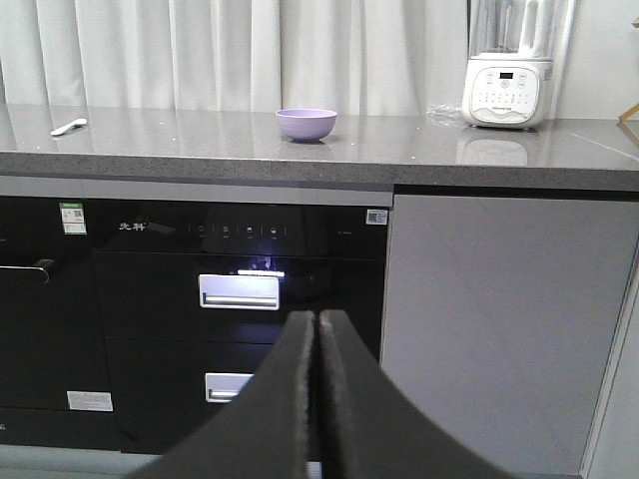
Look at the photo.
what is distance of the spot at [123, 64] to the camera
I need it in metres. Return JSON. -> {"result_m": 1.491}
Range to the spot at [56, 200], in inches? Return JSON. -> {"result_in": 37.6}
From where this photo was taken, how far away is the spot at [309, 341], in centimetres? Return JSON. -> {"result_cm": 9.9}
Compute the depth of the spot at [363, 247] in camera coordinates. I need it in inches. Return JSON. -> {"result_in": 37.9}
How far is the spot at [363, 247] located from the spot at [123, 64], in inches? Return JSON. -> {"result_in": 39.5}
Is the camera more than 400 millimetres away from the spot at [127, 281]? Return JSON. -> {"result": true}
